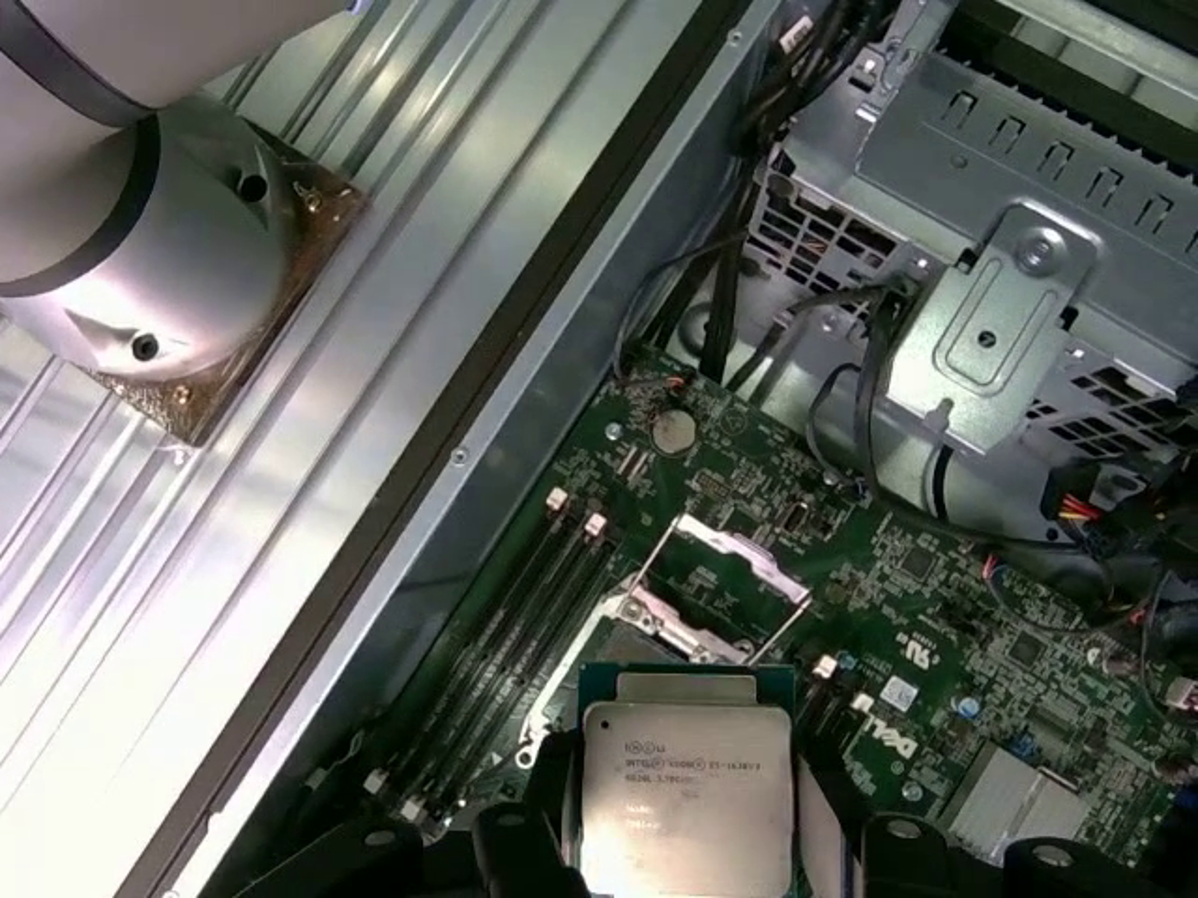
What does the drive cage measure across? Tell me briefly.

I'd estimate 4.8 cm.

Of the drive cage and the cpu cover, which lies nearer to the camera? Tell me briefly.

the drive cage

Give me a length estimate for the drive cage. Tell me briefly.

Approximately 7.7 cm.

